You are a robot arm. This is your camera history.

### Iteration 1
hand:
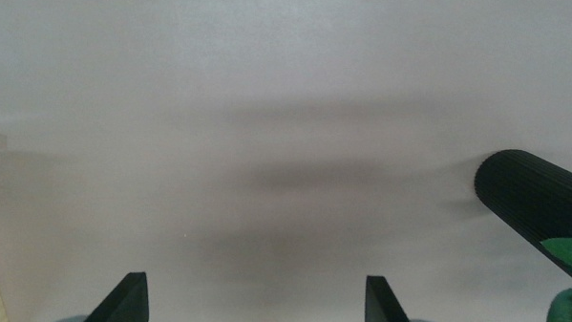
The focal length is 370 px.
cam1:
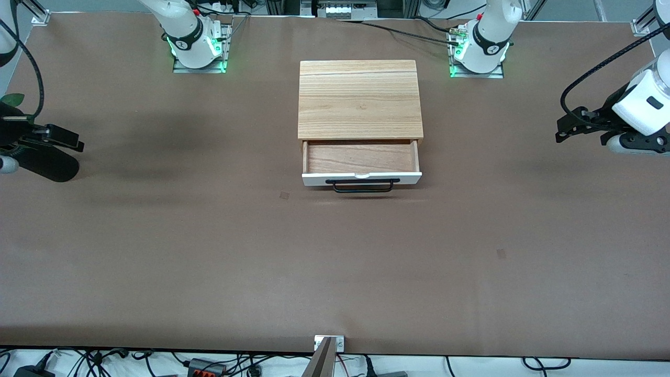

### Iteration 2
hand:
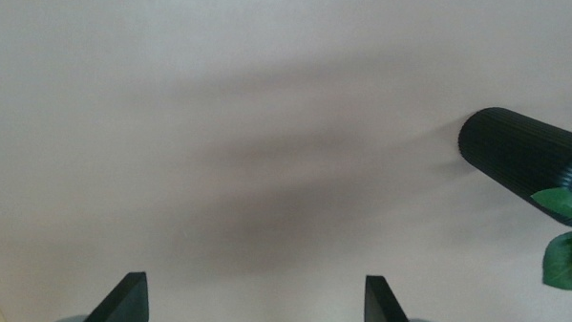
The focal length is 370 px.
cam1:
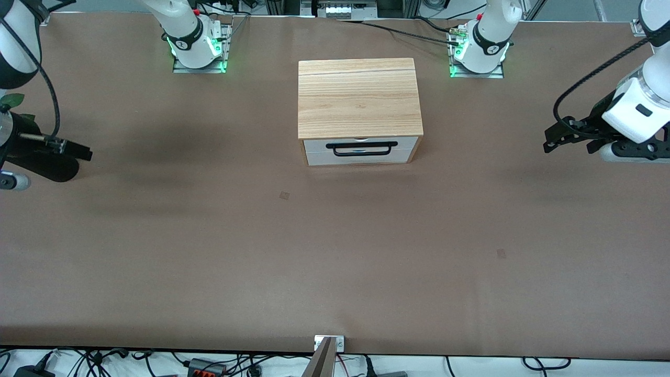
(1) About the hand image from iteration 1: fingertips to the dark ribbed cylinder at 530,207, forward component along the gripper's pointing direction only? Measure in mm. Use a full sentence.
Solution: In the gripper's forward direction, the gap from the tips to the dark ribbed cylinder at 530,207 measures 237 millimeters.
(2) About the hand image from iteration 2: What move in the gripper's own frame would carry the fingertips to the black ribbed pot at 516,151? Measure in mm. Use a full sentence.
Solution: Relative to the gripper's fingertips, the black ribbed pot at 516,151 is positioned 289 millimeters right, 23 millimeters up and 274 millimeters forward.
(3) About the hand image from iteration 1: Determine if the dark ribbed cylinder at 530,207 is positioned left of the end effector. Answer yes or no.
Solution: no
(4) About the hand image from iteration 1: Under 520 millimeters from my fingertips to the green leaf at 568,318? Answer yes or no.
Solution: yes
